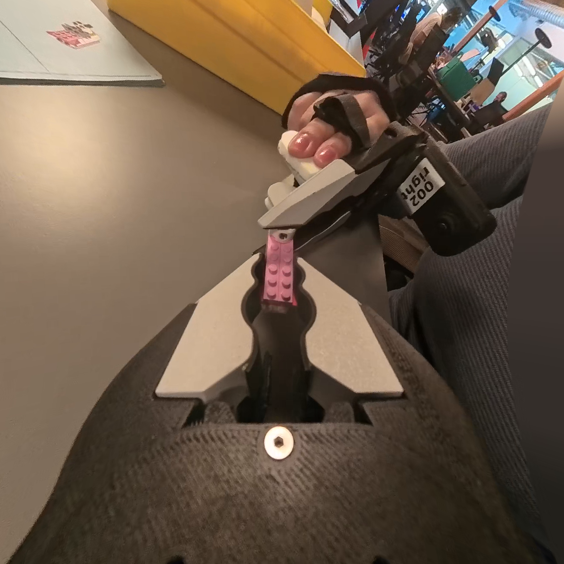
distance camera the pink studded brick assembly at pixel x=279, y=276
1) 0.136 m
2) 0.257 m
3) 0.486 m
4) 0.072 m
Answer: 1
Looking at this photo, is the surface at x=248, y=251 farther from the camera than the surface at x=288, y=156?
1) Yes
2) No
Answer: 1
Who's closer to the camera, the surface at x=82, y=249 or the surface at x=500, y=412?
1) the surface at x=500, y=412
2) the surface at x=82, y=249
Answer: 2
